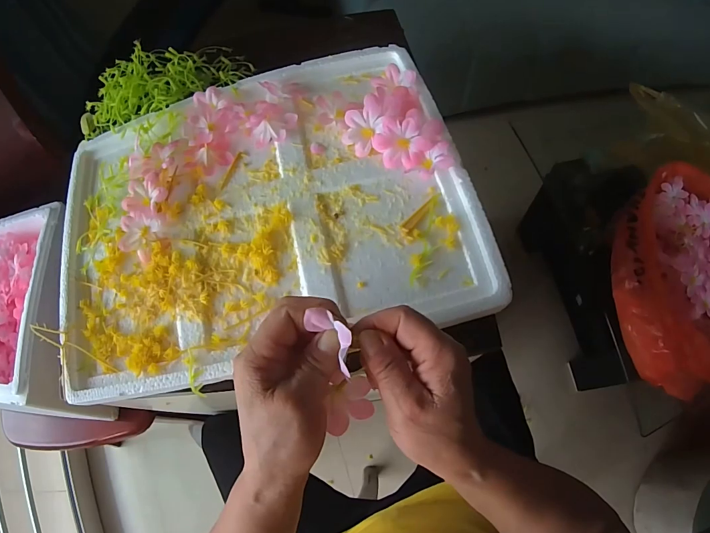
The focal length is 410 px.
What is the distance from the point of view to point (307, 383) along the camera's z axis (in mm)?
220

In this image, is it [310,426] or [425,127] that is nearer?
[310,426]

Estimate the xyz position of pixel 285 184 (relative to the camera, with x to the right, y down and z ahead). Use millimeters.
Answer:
(-62, -74, 364)

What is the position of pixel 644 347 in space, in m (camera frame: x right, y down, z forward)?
(0.447, 0.118, 0.512)

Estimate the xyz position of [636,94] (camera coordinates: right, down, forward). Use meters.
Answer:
(0.681, -0.420, 0.761)

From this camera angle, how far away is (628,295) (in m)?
0.516

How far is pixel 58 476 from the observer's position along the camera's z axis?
85.7cm

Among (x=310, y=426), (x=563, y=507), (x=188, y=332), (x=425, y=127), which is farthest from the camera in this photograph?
(x=425, y=127)

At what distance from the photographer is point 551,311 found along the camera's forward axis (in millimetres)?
999

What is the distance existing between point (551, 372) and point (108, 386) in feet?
3.461

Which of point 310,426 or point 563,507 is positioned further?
point 563,507

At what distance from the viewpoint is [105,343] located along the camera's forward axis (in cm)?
32.0

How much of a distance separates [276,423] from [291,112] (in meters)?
0.310

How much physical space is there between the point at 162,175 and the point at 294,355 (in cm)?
25.5

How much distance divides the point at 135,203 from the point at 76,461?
3.452 ft

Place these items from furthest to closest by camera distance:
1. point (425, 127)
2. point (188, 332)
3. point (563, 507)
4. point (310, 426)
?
point (425, 127) > point (188, 332) > point (563, 507) > point (310, 426)

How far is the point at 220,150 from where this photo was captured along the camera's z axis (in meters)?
0.386

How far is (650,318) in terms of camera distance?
474 millimetres

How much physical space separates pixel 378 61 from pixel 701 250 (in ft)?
1.684

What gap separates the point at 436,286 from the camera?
32.6 cm

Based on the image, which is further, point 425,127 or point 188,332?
point 425,127

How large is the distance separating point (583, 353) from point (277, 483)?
97.9cm

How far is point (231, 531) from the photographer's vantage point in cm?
22.6
